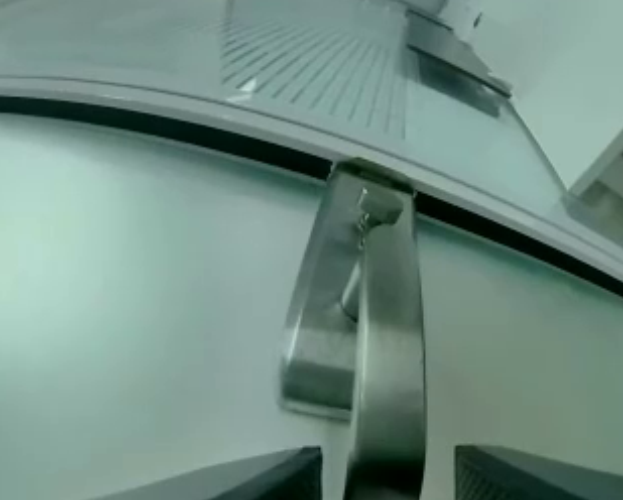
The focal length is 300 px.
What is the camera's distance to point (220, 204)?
22.0 centimetres

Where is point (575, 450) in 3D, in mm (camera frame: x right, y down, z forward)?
(175, 134, 127)

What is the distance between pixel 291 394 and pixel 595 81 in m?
0.53

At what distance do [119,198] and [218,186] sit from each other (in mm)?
70

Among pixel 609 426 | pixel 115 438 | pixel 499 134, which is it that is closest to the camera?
pixel 115 438

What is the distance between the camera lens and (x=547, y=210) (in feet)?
0.85

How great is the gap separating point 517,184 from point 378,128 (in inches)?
7.53

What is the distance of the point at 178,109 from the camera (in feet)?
0.80

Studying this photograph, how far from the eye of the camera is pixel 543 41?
0.44 m

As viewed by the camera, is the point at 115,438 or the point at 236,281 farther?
the point at 236,281

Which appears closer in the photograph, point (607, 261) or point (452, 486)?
point (452, 486)

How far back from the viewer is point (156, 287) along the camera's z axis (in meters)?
0.17

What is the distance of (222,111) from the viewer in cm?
24.9

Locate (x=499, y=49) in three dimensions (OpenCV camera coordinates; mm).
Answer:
(436, -533, 624)

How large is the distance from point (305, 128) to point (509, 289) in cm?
21.7

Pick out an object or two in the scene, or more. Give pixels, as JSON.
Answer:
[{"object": "lever handle", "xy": [388, 319]}]

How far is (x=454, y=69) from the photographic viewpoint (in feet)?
1.59

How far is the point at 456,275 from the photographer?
0.704 ft
